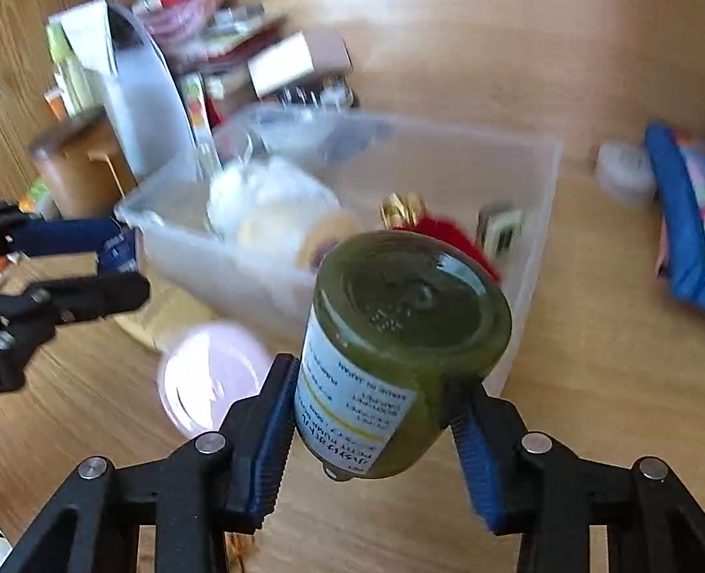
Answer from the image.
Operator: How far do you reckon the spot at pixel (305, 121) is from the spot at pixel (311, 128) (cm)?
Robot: 0.8 cm.
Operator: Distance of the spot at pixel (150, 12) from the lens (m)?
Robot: 0.316 m.
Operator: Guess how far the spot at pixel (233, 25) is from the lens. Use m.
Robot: 0.317 m.
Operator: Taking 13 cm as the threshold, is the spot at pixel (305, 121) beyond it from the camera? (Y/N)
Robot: Y.
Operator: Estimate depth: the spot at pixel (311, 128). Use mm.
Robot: 315 mm.
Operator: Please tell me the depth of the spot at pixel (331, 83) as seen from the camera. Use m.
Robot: 0.360 m.
